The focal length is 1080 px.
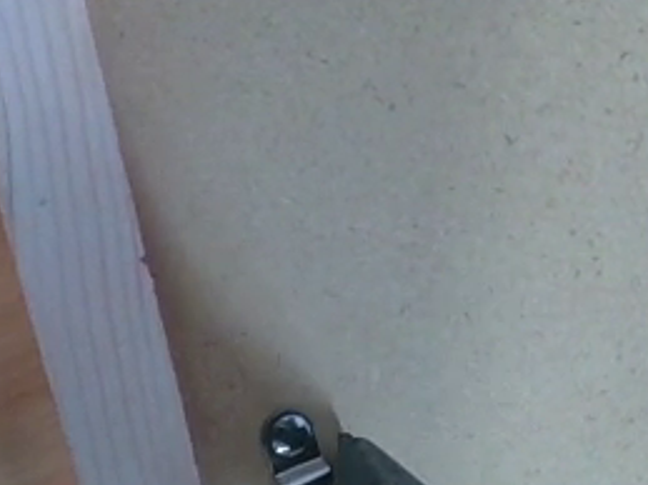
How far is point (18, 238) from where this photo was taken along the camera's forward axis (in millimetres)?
121

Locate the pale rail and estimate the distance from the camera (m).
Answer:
(56, 148), 0.120 m

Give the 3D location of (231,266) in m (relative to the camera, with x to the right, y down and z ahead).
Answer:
(-0.012, 0.003, 0.141)

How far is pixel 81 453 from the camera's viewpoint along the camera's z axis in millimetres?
129

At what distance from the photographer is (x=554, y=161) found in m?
0.15

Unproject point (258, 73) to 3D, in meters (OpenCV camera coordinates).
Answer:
(-0.009, -0.021, 0.136)

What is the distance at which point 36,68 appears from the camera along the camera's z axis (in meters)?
0.12

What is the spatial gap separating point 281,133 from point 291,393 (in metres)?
0.04

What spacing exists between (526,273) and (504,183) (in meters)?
0.01

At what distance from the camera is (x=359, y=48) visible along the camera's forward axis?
140 mm

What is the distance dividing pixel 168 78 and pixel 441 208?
41 mm

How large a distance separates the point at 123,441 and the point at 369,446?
1.22 inches

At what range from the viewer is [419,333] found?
15.1cm

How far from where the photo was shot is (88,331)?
126 mm

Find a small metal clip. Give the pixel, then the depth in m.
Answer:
(296,473), 0.149 m

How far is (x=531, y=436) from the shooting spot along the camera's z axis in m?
0.16
